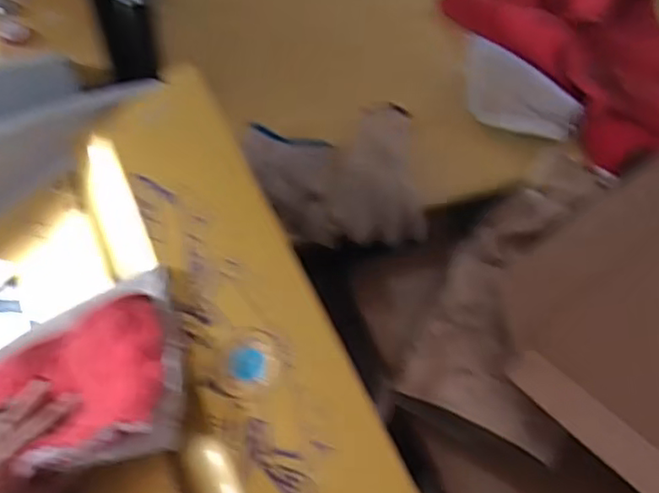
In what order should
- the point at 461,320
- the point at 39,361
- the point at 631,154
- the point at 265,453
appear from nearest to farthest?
the point at 265,453, the point at 39,361, the point at 461,320, the point at 631,154

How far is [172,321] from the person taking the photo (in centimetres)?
47.3

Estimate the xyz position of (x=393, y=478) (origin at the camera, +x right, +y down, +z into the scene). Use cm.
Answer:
(4.0, 14.7, 40.9)

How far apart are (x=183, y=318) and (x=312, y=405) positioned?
117mm

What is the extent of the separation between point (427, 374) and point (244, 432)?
0.299 meters

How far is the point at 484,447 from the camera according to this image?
28.12 inches

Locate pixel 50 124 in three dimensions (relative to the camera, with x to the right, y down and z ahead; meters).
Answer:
(-0.260, -0.114, 0.598)

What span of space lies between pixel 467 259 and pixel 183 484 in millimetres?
457

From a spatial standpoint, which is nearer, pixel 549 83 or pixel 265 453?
pixel 265 453

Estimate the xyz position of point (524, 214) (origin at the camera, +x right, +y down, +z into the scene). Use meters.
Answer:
(0.232, -0.038, 0.770)

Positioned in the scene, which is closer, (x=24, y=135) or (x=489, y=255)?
(x=24, y=135)

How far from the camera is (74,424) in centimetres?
45.8

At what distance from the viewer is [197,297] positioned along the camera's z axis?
0.486m

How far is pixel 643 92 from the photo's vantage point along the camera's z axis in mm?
861

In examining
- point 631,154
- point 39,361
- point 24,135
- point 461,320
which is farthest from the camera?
point 631,154

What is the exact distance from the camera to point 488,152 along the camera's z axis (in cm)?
80.8

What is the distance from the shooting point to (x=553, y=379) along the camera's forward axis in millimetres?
673

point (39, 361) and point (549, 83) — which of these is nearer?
point (39, 361)

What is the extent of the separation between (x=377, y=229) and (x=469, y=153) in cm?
18.1

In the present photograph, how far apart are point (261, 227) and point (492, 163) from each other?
1.295 ft

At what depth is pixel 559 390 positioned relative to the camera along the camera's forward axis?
0.665 m

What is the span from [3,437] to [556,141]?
65.0 cm

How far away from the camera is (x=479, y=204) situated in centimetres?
79.7
